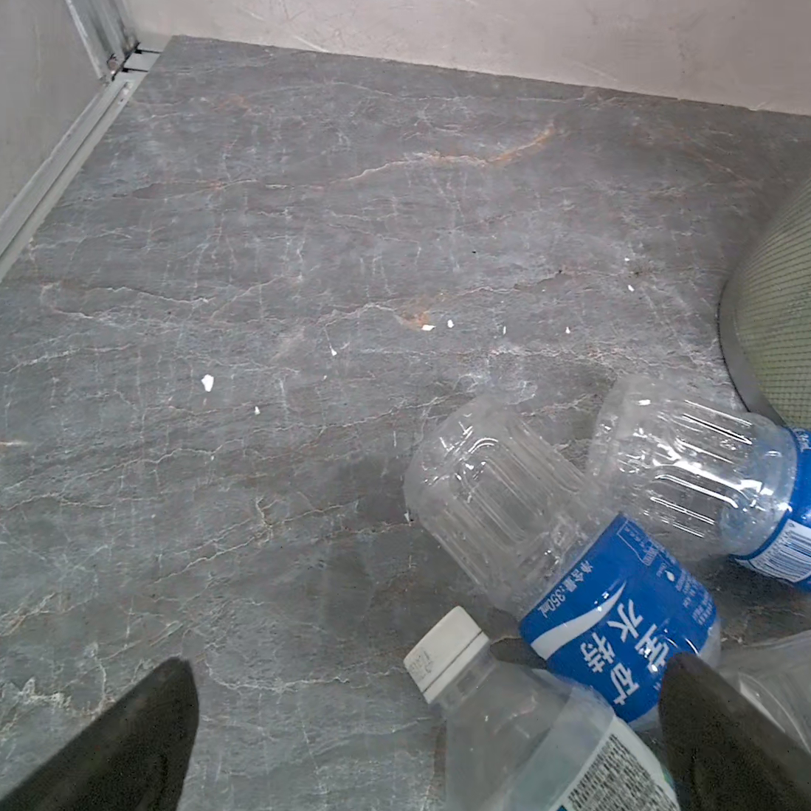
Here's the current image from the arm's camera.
Where do I need to move, side to side and up and down, to be pointing at the white-labelled bottle near 551,772?
Answer:
right by 0.037 m, down by 0.069 m
By how much should the gripper move forward to bring its tips level with the white-labelled bottle near 551,772?
Answer:
0.025 m
